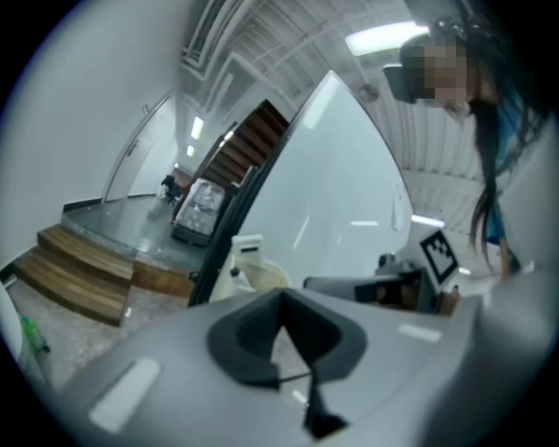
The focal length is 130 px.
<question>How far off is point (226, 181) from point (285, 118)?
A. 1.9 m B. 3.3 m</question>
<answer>A.</answer>
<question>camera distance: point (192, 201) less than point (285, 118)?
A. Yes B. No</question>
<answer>B.</answer>
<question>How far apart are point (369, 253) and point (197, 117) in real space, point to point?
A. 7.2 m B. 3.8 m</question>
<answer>B.</answer>
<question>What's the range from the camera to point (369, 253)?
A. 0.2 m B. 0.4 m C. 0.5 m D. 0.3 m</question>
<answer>C.</answer>
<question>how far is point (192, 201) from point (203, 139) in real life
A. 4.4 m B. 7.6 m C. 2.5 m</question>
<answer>C.</answer>
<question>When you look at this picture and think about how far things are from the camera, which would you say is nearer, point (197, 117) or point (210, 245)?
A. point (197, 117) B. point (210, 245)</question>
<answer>B.</answer>
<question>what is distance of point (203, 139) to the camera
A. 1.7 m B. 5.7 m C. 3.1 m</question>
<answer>C.</answer>
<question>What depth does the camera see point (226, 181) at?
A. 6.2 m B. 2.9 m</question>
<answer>B.</answer>
